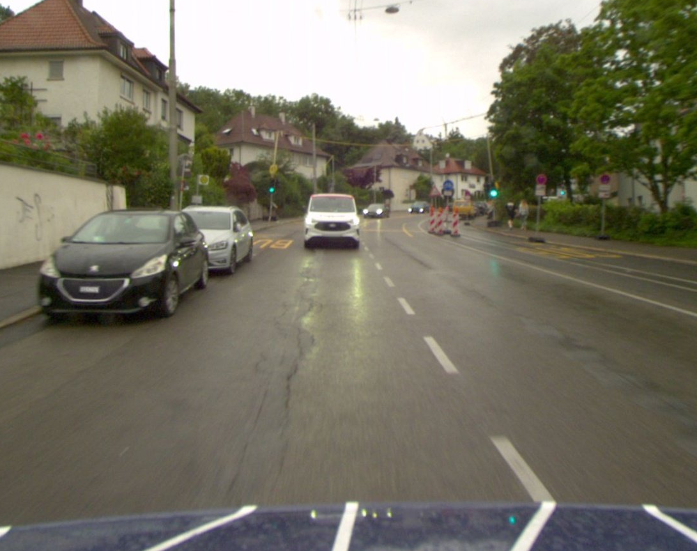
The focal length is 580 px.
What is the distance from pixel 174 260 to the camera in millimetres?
8352

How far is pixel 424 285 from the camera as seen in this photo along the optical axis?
12.0 meters

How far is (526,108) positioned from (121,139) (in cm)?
2445

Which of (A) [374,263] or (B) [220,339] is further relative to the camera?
(A) [374,263]

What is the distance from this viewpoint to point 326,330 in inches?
313

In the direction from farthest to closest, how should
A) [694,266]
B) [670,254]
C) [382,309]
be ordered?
1. [670,254]
2. [694,266]
3. [382,309]

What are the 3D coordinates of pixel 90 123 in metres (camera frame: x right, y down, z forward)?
(-10.44, -6.20, 23.12)

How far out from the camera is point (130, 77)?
31849 millimetres

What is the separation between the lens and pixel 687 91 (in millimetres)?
13644

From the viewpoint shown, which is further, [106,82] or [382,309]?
[106,82]

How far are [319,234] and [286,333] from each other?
40.7ft

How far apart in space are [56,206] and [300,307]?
792cm

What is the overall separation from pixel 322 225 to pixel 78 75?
1733 centimetres

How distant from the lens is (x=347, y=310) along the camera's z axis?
934 cm

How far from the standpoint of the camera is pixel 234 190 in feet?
118

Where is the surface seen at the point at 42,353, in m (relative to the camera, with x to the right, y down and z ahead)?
(-3.46, 0.85, 6.77)

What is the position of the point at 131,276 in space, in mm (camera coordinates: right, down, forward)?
(-2756, -9, 7506)

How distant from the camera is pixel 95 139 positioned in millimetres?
22504

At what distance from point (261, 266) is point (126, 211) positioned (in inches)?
240

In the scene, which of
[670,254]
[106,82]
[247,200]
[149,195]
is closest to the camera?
[670,254]

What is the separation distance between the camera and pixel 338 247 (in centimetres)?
2188

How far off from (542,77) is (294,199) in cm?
2507
